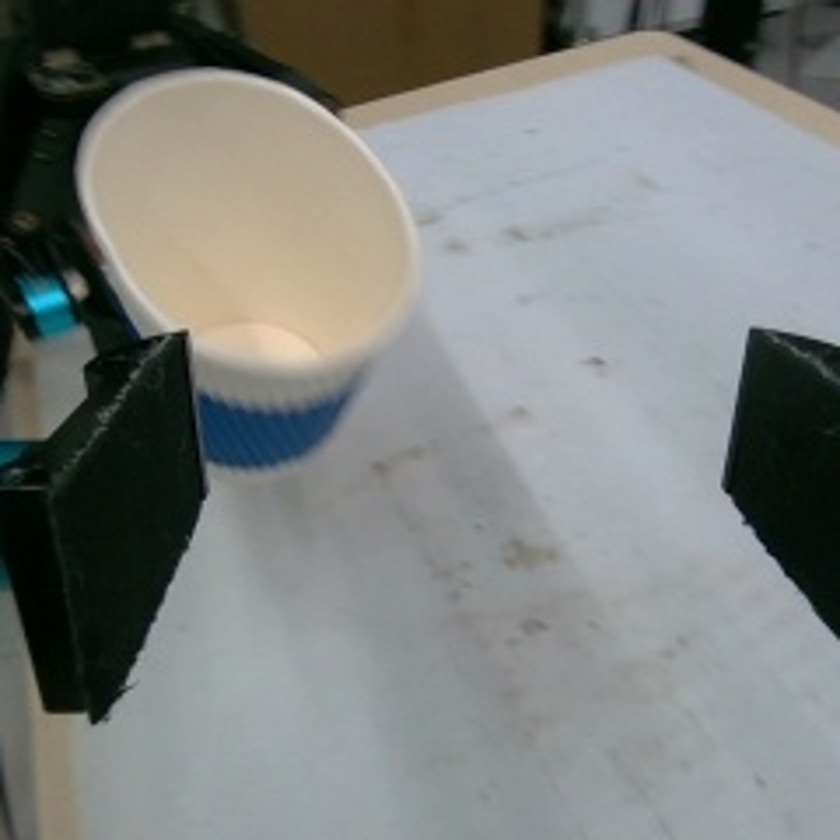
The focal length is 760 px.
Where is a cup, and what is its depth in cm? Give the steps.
Pixel: (253, 264)
Opposite edges: (130, 319), (386, 174)
Span in the image = sqrt((386 - 130)**2 + (319 - 174)**2) = 294 px
Physical span ~ 6.9 cm
Distance from the camera = focal length * physical span / span in the image = 760 * 6.9 / 294 = 17.8 cm
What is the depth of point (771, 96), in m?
0.547
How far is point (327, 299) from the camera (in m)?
0.194
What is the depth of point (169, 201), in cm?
18.0
